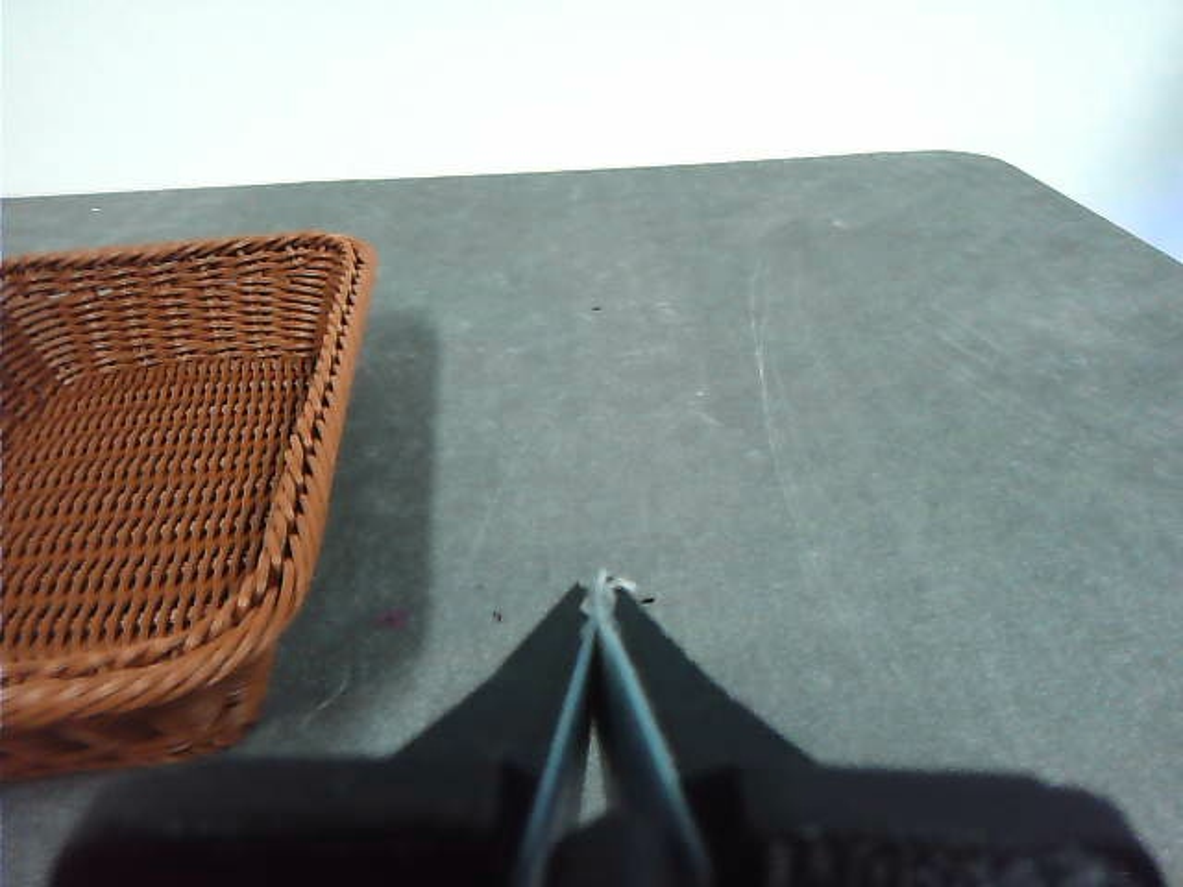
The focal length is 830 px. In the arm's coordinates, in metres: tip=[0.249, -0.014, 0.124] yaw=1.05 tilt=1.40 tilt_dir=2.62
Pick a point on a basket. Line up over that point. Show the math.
Basket: at (178, 374)
Spot straight below the gripper: below the image
Offset right in the image: about -0.209 m
Offset up in the image: about 0.270 m
Image right, in the arm's axes = (cos(yaw), sin(yaw)) = (cos(1.05), sin(1.05)) = (0.498, 0.867)
Image up, in the arm's axes = (-sin(yaw), cos(yaw)) = (-0.867, 0.498)
Move = offset right * image right + offset up * image up = -0.209 * (0.498, 0.867) + 0.270 * (-0.867, 0.498) = (-0.338, -0.047) m
New position = tip + move = (0.249, -0.014) + (-0.338, -0.047) = (-0.089, -0.061) m
Length of the move = sqrt((-0.338)^2 + (-0.047)^2) = 0.341 m
Lined up already (within 0.02 m)? 0.341 >= 0.02, so no
